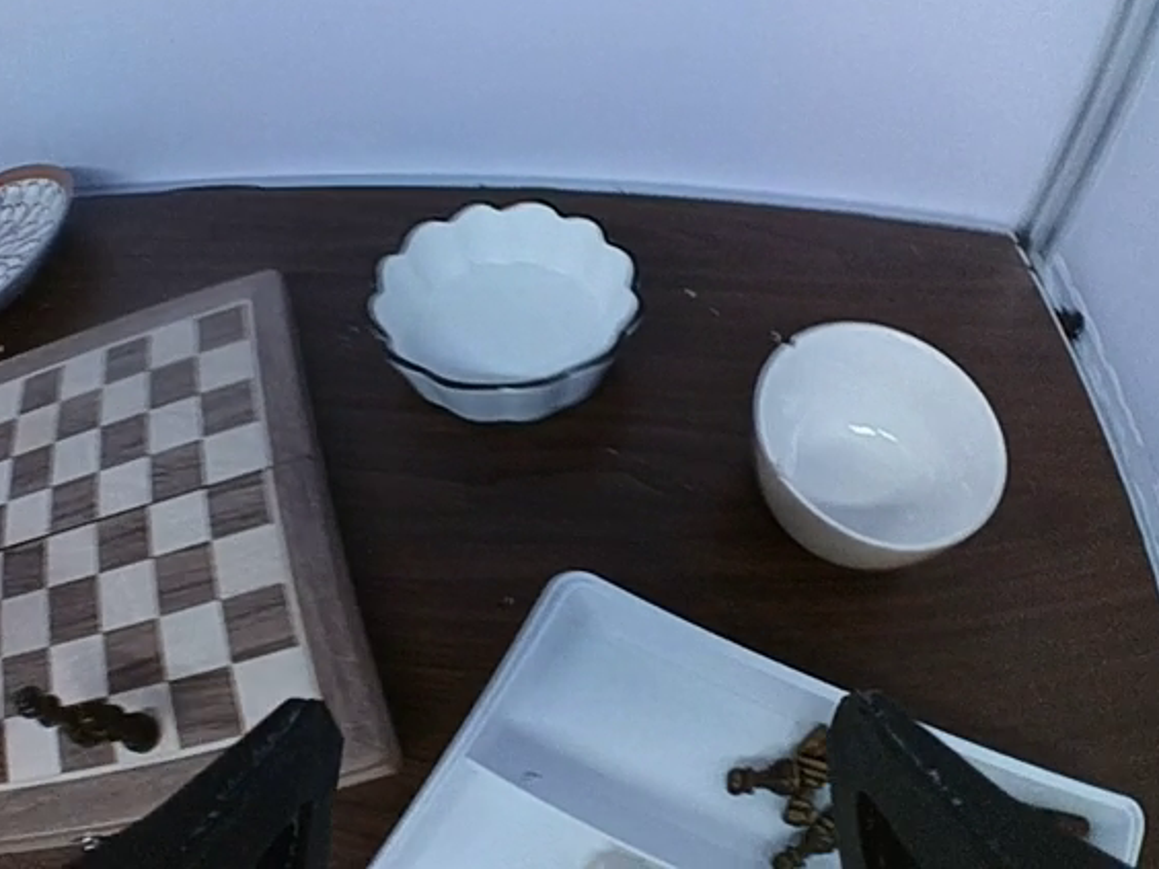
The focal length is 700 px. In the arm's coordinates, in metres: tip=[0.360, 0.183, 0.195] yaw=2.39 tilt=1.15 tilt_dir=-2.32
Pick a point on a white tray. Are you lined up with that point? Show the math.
White tray: at (596, 746)
Going straight down, the gripper lands at: (587, 833)
Gap right in the picture ≈ 0.004 m
Gap up in the picture ≈ 0.035 m
Picture right, in the arm's axes = (cos(yaw), sin(yaw)) = (cos(2.39), sin(2.39)) = (-0.731, 0.683)
Picture up, in the arm's axes = (-sin(yaw), cos(yaw)) = (-0.683, -0.731)
Move = gap right × picture right + gap up × picture up = 0.004 × (-0.731, 0.683) + 0.035 × (-0.683, -0.731) = (-0.027, -0.023) m
Target = tip + move = (0.360, 0.183) + (-0.027, -0.023) = (0.333, 0.160) m
Distance to move = √((-0.027)² + (-0.023)²) = 0.035 m
Lined up (within 0.02 m)? 0.035 ≥ 0.02, so no
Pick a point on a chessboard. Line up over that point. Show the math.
Chessboard: at (122, 539)
Going straight down, the gripper lands at: (587, 833)
Gap right in the picture ≈ -0.213 m
Gap up in the picture ≈ 0.103 m
Picture right, in the arm's axes = (cos(yaw), sin(yaw)) = (cos(2.39), sin(2.39)) = (-0.731, 0.683)
Picture up, in the arm's axes = (-sin(yaw), cos(yaw)) = (-0.683, -0.731)
Move = gap right × picture right + gap up × picture up = -0.213 × (-0.731, 0.683) + 0.103 × (-0.683, -0.731) = (0.085, -0.221) m
Target = tip + move = (0.360, 0.183) + (0.085, -0.221) = (0.445, -0.038) m
Distance to move = √(0.085² + (-0.221)²) = 0.237 m
Already lined up (within 0.02 m)? 0.237 ≥ 0.02, so no
